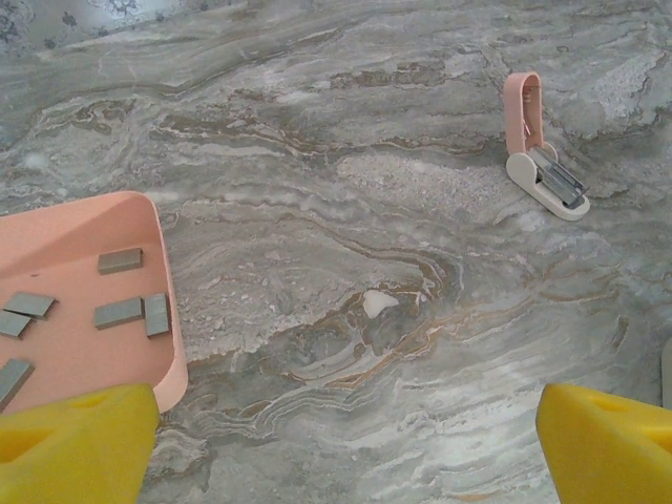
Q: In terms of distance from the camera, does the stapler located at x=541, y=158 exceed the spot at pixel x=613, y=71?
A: No
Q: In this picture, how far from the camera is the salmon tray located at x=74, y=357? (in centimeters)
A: That's 22.9 cm.
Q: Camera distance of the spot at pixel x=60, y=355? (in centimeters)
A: The spot at pixel x=60, y=355 sits about 23.0 cm away.
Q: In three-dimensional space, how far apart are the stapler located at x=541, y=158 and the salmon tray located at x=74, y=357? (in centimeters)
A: The distance is about 33.6 cm.
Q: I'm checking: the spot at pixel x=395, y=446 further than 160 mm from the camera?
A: Yes
